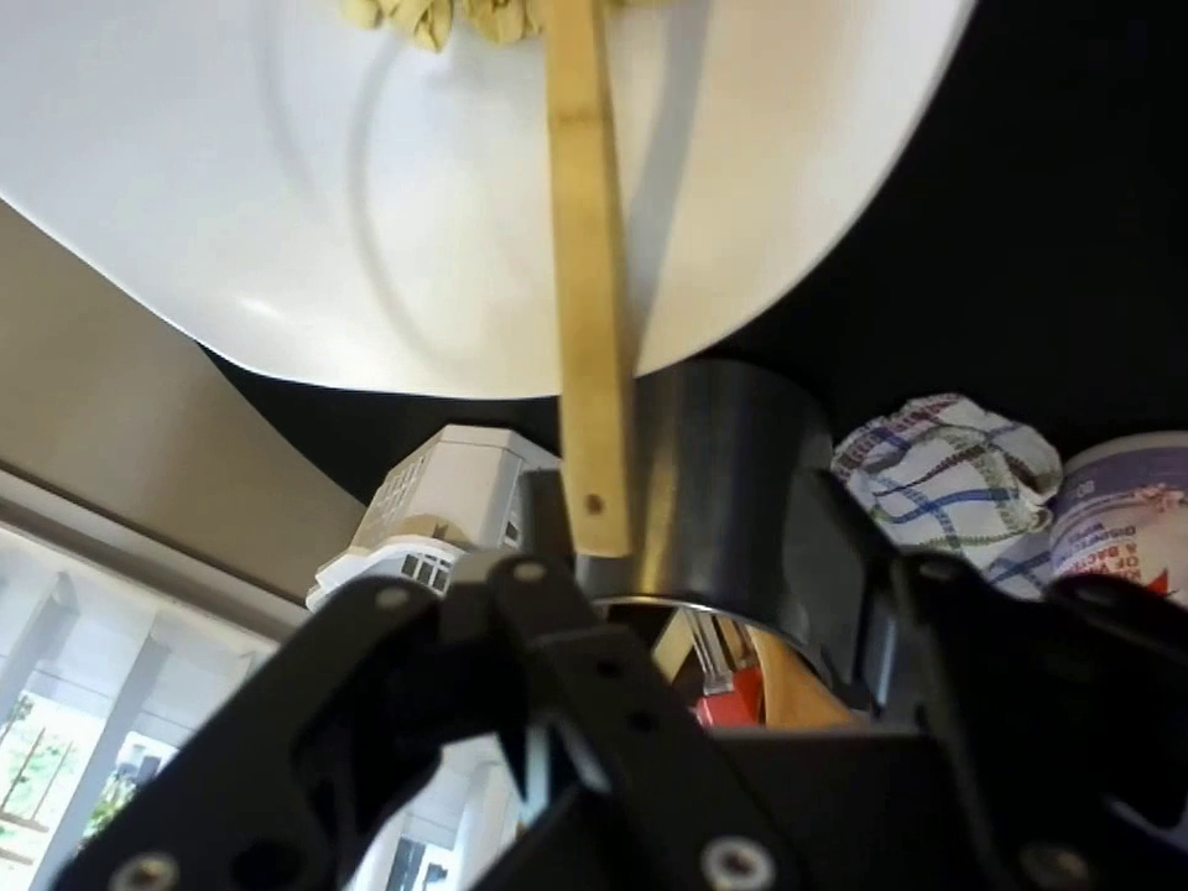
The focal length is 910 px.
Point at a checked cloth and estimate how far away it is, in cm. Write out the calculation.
Location: (946, 475)
Edge pixels: (850, 434), (1050, 522)
Span in pixels = √((1050 - 850)² + (522 - 434)²) = 219 px
Real span ≈ 11.6 cm
Distance from the camera = focal length · real span / span in pixels = 910 · 11.6 / 219 = 48.2 cm
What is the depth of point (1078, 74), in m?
0.321
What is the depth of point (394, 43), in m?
0.351
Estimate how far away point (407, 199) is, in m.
0.353
